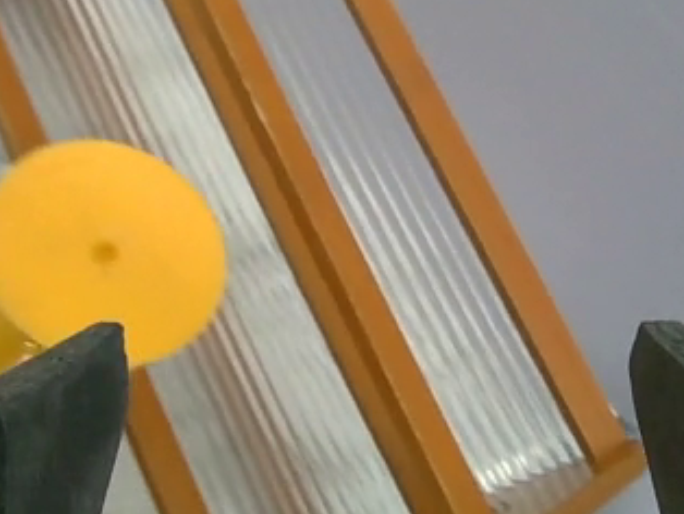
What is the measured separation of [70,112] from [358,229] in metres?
0.36

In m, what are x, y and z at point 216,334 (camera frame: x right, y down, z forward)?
(-0.088, 0.055, 0.627)

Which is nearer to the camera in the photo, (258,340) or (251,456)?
(251,456)

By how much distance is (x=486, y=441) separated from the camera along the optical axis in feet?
1.11

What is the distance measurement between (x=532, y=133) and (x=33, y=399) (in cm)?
58.9

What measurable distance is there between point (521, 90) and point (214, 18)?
34.6 cm

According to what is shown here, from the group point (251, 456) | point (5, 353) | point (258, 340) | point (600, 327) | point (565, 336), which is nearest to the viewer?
point (5, 353)

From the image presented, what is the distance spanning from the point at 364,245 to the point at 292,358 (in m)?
0.31

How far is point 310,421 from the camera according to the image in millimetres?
626

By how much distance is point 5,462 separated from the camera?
4.22 inches

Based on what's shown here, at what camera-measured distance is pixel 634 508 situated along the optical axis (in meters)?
0.72

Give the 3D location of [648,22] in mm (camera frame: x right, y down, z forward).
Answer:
(207, -159, 560)

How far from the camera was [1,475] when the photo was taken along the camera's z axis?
107 mm

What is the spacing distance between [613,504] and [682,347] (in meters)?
0.68

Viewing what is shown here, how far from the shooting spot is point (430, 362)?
339 mm

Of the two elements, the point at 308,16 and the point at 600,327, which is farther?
the point at 600,327

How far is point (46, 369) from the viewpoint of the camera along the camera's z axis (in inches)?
4.78

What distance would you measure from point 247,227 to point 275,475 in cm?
18.7

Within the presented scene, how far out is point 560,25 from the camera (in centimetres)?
59.2

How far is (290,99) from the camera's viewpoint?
36.0cm

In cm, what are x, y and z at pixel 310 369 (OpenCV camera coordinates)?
(-2.2, 8.2, 64.2)

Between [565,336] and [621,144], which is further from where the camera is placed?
[621,144]

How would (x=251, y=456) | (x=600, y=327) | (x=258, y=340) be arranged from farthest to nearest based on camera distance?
(x=600, y=327), (x=258, y=340), (x=251, y=456)
